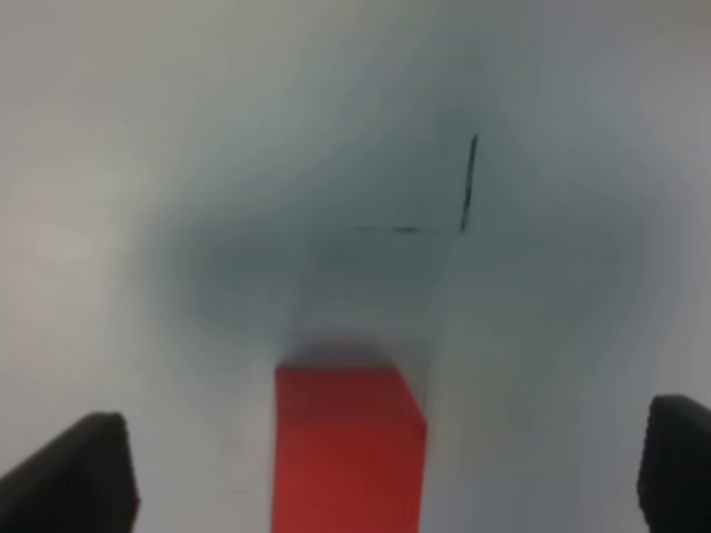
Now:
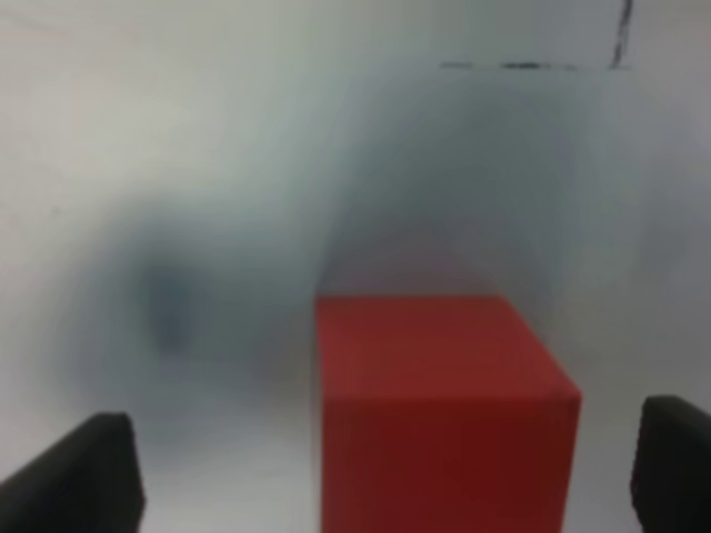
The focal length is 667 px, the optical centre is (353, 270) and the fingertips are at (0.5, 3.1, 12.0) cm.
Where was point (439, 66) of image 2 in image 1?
[355, 230]
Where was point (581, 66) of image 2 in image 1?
[441, 230]
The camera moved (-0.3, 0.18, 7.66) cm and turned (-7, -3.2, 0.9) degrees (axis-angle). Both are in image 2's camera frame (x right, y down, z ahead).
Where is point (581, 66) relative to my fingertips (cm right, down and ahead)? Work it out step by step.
In image 1: (441, 230)
Lens distortion: small
Without the rotation = (441, 230) rotated by (7, 3.2, -0.9) degrees = (480, 145)
Parallax in x = 480 − 581 = -101 px
Pixels from centre = 480 − 353 = 127 px
Depth = (focal length × move right − pixels from centre × move ahead) / parallax = (667 × (-0.3) − 127 × 7.66) / (-101) = (-200.1 − 972.82) / (-101) = -1172.92 / (-101) = 11.6 cm
Right of the camera = (x − centre x) × depth / focal length = (581 − 353) × 11.6 / 667 = 4.0 cm
Down from the camera = (y − centre y) × depth / focal length = (66 − 270) × 11.6 / 667 = -3.5 cm
From the fingertips = (right, down, depth) − fingertips = (4.0, -3.5, 11.6) − (0.5, 3.1, 12.0) = (3.5, -6.6, -0.4) cm
Would the fingertips close on that exact spot? no
